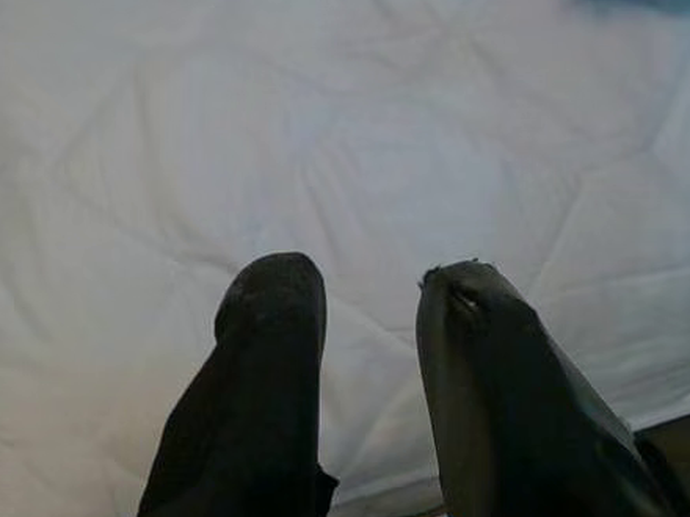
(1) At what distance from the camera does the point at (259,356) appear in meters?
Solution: About 0.073 m
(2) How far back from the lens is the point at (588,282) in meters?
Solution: About 0.306 m
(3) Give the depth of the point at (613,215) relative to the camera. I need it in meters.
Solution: About 0.308 m
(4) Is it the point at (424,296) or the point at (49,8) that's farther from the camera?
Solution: The point at (49,8)
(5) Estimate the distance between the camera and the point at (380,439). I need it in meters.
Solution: About 0.303 m
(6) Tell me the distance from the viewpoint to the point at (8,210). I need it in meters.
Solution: About 0.314 m
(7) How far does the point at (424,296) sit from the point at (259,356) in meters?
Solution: About 0.032 m
